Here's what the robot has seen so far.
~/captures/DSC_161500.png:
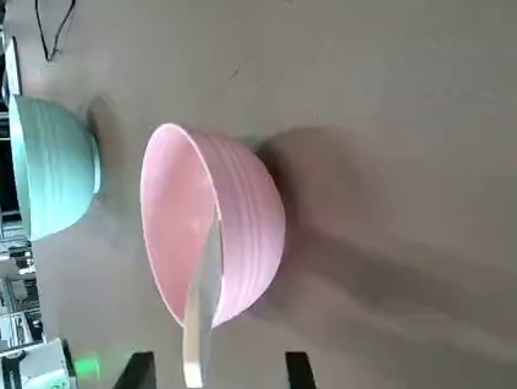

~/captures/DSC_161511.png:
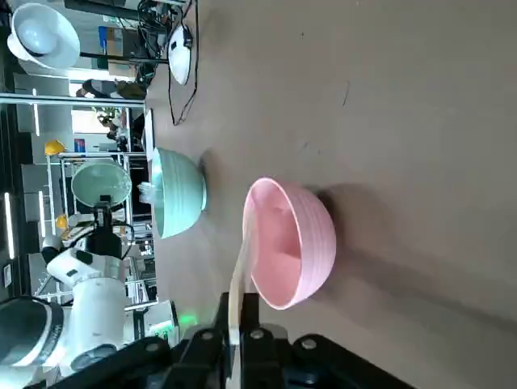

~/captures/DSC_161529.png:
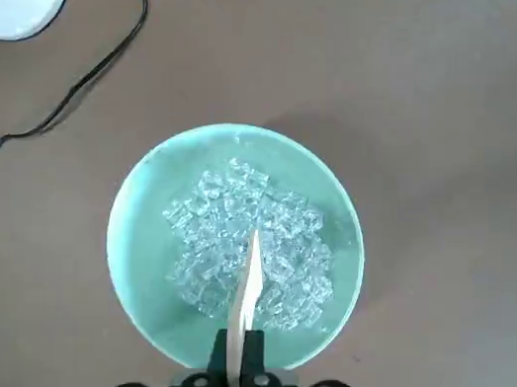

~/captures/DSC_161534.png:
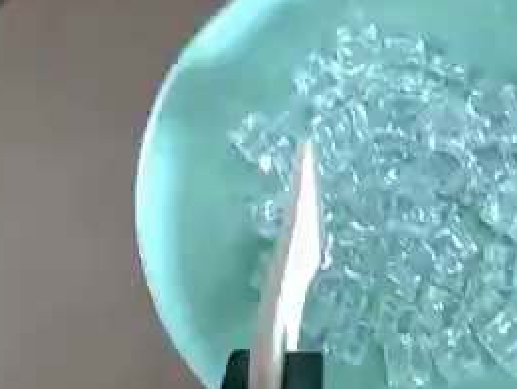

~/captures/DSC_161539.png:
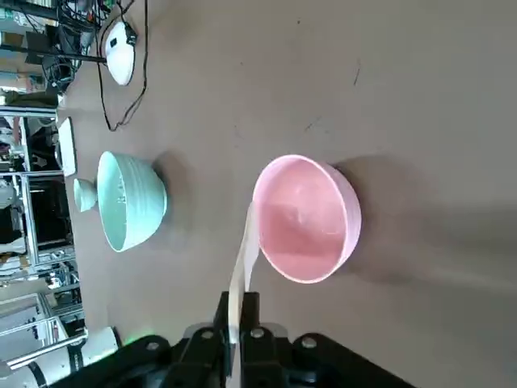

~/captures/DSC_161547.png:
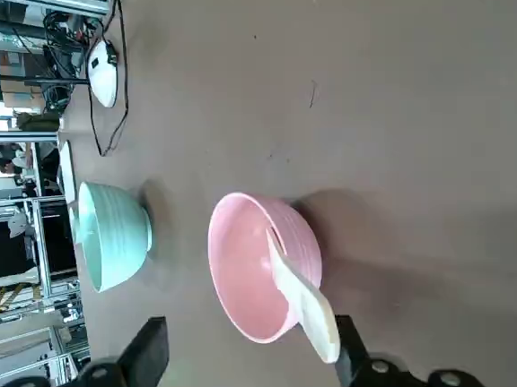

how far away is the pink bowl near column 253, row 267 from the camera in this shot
32.6 centimeters.
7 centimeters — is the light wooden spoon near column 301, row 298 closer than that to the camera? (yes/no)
No.
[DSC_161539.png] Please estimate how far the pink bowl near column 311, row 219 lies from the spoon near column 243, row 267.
18.9 centimeters.
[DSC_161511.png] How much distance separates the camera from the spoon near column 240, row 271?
15.7 centimeters.
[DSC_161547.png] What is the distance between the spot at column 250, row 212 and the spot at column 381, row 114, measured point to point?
13.8 centimeters.
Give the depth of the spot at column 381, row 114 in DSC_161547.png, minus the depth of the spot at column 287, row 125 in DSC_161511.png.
-13.2 centimeters.
